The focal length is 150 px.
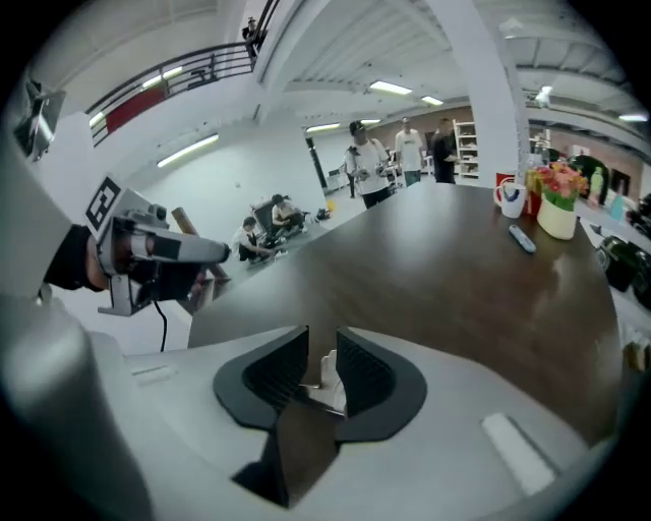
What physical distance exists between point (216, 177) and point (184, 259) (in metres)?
3.492

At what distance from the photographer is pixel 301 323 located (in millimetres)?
260

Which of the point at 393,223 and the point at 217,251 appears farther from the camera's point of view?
the point at 393,223

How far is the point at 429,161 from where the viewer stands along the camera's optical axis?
159.68 inches

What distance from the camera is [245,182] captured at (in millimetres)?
2816

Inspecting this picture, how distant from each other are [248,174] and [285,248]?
186.3 cm

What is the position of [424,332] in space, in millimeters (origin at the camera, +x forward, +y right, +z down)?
(176, 137, 105)

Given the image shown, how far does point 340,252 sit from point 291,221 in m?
2.285

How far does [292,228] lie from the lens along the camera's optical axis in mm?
2776

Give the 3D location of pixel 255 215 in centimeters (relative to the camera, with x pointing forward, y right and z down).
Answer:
(277.8, -133.5, -78.6)

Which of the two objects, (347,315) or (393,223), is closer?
(347,315)

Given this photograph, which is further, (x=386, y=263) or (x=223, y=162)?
(x=223, y=162)

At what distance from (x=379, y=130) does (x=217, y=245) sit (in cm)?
593.6

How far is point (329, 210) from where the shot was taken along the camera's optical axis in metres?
4.033

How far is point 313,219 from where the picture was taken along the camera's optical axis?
3708 millimetres

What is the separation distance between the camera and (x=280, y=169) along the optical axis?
10.107 ft

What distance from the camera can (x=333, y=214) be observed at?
388.9 cm
